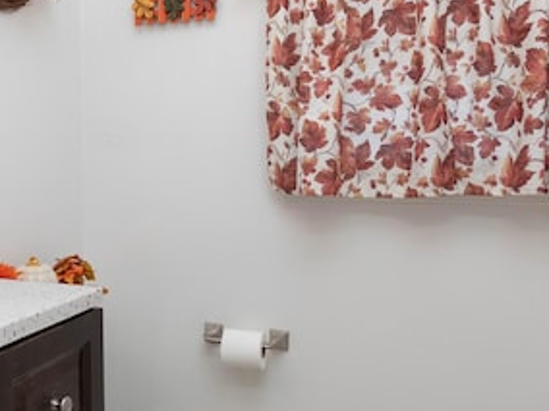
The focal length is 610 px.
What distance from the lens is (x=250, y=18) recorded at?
1.90 meters

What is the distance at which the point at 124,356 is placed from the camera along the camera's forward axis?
2072 millimetres

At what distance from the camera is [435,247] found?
1.84 m

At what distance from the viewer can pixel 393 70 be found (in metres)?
1.77

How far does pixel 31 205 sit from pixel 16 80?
38cm

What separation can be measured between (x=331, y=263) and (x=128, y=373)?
2.64 feet

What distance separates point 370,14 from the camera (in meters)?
1.77

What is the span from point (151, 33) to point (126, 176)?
49 cm

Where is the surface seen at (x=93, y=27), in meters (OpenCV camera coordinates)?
(-0.62, -0.62, 2.01)

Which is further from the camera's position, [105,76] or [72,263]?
[105,76]

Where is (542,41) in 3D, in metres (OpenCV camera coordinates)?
(0.64, -0.41, 1.66)

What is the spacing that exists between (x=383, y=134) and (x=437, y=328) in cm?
58

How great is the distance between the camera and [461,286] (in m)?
1.84

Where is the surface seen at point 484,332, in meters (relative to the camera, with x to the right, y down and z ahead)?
(0.56, 0.35, 1.83)

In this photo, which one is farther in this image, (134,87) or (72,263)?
(134,87)

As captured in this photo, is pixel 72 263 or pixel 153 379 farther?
pixel 153 379

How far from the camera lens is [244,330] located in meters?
1.94

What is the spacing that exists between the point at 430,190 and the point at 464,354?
0.48 metres

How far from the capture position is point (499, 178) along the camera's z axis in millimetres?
1703

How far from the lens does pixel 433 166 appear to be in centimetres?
173

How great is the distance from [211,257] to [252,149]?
38 cm
